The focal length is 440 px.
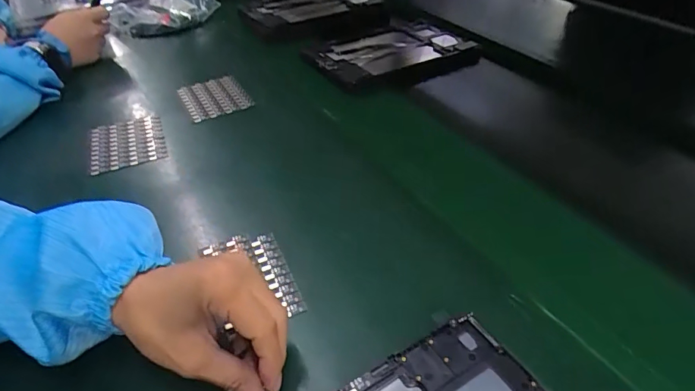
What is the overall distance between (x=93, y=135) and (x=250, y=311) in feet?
1.272

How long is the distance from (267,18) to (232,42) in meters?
0.098

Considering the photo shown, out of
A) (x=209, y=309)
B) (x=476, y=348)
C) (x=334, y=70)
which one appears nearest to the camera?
(x=209, y=309)

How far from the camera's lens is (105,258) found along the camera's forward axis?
28.3 centimetres

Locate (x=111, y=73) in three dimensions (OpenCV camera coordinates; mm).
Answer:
(-379, -197, 715)

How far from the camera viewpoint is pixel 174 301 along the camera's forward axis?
0.255 metres

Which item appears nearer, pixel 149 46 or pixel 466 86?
pixel 466 86

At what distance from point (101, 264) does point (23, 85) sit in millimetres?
428

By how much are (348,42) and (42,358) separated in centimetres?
62.1

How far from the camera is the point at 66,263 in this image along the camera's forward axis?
0.270 metres

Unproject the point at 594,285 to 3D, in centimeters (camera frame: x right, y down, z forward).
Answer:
(18.3, 6.7, 33.0)

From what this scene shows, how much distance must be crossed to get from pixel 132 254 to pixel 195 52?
70.9cm

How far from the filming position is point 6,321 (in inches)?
10.76

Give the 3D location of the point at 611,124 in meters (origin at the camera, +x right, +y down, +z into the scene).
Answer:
(0.532, -0.143, 0.894)

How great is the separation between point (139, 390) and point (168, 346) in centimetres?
7.1

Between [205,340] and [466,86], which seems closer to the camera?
[205,340]

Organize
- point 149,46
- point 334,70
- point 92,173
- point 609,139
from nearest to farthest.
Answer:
point 92,173, point 334,70, point 149,46, point 609,139

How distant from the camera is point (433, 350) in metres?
0.279

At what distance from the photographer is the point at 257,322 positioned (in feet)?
0.834

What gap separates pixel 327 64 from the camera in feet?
2.166

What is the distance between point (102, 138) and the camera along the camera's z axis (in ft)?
1.713

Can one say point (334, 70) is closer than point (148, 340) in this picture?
No

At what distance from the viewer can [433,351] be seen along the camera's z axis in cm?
27.8
